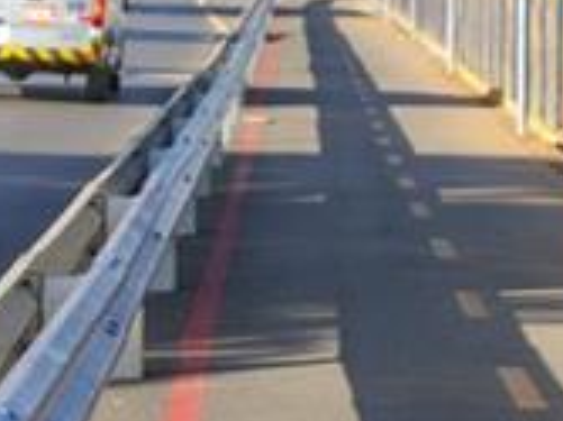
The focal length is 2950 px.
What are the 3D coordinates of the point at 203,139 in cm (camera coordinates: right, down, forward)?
(-50, -46, 1926)

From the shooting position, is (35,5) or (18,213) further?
(35,5)

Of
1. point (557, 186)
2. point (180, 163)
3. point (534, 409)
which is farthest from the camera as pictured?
point (557, 186)

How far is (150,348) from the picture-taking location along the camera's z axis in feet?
46.9

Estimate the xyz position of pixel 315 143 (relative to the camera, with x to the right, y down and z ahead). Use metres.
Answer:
(0.35, -0.70, 30.95)

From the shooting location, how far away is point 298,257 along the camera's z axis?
1871 cm

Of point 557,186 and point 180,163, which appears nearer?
point 180,163

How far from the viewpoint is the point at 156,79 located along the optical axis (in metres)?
43.7

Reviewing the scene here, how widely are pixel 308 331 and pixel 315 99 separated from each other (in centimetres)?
2578

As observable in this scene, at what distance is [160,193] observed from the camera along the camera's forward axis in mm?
14021

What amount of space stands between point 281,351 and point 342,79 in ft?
108

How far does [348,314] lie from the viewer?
15.6 meters

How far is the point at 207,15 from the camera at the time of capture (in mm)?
76140

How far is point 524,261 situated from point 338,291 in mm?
2288

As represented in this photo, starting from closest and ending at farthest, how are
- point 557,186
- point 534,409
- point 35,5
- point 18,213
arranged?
point 534,409 → point 18,213 → point 557,186 → point 35,5

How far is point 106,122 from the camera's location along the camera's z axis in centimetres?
3221

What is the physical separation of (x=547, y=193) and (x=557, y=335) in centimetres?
967

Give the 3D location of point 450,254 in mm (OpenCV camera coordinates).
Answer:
(1084, 283, 19035)

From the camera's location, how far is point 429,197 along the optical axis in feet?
78.6

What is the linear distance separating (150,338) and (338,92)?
28.1m

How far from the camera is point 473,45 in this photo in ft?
153

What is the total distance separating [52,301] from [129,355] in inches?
87.7

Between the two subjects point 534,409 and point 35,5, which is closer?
point 534,409
